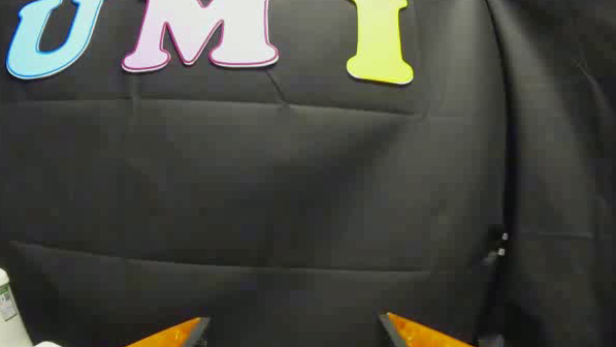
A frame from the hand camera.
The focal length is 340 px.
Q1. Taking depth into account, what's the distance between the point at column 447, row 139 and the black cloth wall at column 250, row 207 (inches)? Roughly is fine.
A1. 18 inches

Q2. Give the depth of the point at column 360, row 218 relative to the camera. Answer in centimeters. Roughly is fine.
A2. 68 centimeters

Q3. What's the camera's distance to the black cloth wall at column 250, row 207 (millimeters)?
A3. 658 millimeters

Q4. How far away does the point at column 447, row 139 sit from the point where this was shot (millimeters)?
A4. 726 millimeters

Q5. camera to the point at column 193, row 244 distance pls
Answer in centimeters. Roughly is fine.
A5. 63 centimeters

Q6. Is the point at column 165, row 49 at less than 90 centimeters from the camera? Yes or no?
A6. yes

